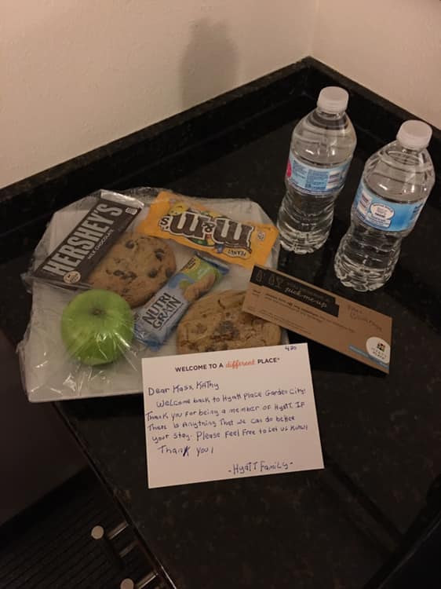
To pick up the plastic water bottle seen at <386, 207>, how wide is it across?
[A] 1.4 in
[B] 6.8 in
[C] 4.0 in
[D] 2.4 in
D
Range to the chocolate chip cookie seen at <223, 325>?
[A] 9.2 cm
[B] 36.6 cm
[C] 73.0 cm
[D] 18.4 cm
C
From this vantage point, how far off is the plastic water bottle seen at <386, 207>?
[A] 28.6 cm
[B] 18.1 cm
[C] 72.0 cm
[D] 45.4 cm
C
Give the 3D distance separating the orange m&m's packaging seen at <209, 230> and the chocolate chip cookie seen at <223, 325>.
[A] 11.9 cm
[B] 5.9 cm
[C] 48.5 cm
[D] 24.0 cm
A
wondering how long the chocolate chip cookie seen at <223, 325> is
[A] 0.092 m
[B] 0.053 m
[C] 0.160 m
A
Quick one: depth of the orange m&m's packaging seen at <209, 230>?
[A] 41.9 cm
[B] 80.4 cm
B
